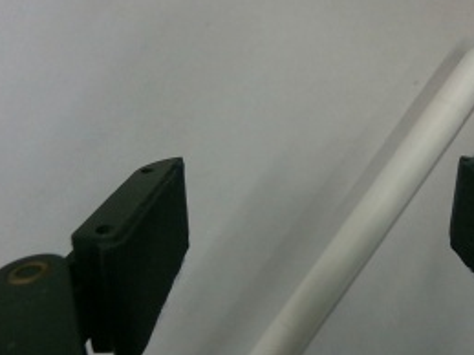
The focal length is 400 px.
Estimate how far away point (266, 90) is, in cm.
15.0
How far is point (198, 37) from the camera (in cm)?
15.5
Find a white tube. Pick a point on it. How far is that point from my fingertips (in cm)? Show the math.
Where the fingertips would meet: at (320, 180), depth: about 11.4 cm
White tube: at (291, 332), depth: about 13.4 cm
Forward = object depth - fingertip depth = 13.4 - 11.4 = 2.0 cm
Right of the fingertips: about -0.8 cm
Down from the fingertips: about 5.3 cm
Straight-line distance = sqrt(forward^2 + right^2 + down^2) = sqrt(2.0^2 + (-0.8)^2 + 5.3^2) = 5.7 cm
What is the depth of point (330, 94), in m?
0.15
